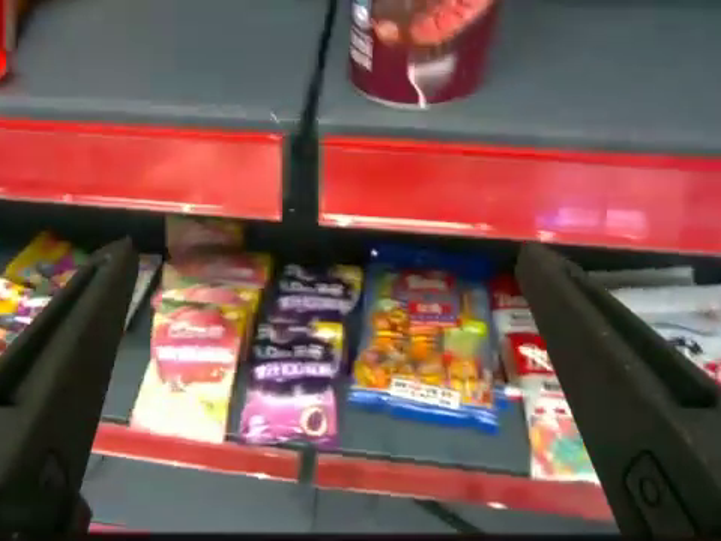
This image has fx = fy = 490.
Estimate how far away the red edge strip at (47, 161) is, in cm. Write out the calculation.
Actual size ≈ 3.9 cm
Endpoints: (44, 202), (50, 123)
Apparent size = √((50 − 44)² + (202 − 123)²) = 79 px
Distance from the camera = focal length × actual size ÷ apparent size = 490 × 3.9 ÷ 79 = 24.2 cm
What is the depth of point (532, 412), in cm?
53.3
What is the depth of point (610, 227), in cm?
21.2
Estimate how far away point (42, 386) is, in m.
0.081
